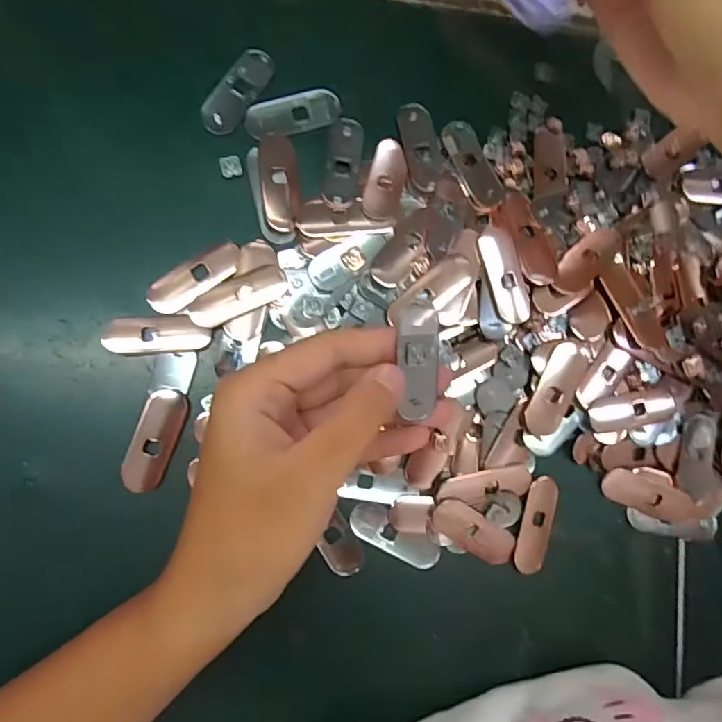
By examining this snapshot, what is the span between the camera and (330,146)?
0.907ft

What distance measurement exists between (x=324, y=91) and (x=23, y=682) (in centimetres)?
29.7

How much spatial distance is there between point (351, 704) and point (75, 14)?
1.416ft

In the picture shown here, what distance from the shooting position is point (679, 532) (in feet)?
0.939

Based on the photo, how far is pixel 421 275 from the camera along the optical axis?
26.8 centimetres

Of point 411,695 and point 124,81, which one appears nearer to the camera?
point 411,695

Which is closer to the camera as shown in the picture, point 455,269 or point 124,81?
point 455,269

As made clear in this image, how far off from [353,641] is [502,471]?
11.9cm

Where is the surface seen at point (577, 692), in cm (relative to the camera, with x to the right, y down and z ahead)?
(10.2, 15.6, 24.9)

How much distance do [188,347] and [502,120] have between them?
0.682ft

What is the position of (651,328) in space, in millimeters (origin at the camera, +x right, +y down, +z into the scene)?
(150, -17, 273)

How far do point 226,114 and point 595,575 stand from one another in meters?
0.313

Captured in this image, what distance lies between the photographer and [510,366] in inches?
10.74

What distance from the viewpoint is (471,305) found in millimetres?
270

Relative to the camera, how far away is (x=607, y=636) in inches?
11.05

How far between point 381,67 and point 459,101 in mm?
46

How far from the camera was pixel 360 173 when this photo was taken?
0.274 metres

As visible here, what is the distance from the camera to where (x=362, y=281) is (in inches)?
10.57

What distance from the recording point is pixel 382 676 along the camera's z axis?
10.92 inches

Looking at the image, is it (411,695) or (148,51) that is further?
(148,51)

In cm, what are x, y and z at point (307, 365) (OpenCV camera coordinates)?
(-2.0, 0.2, 20.3)
